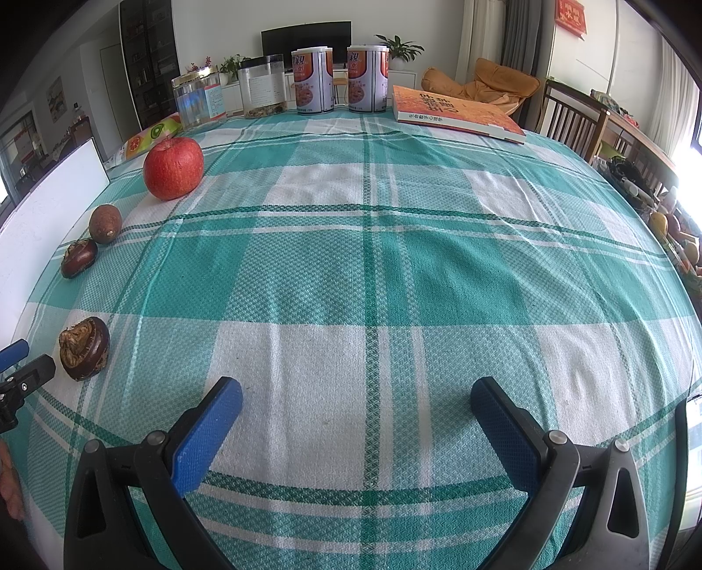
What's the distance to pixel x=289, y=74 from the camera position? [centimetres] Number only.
33.2
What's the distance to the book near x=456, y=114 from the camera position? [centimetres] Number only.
30.2
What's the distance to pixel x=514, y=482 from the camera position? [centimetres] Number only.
6.1
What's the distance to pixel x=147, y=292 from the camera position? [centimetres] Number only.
14.2
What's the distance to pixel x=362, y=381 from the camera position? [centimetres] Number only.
11.3
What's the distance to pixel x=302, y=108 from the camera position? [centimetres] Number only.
34.9
